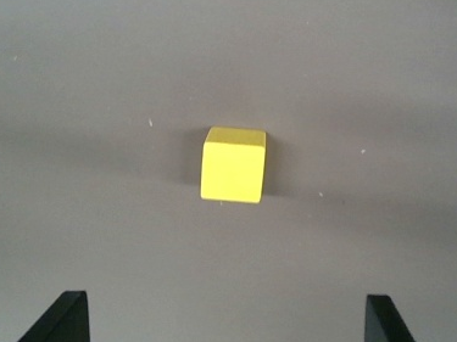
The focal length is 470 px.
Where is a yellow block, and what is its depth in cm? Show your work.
Pixel: (233, 151)
Edge pixels: (230, 200), (236, 128)
Size in pixels = sqrt((236 - 230)^2 + (200 - 128)^2) = 72 px
True size: about 6.3 cm
Distance from the camera = focal length * true size / size in pixels = 470 * 6.3 / 72 = 41.1 cm
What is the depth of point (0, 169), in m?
0.442
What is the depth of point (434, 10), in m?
0.389
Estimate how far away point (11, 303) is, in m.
0.484
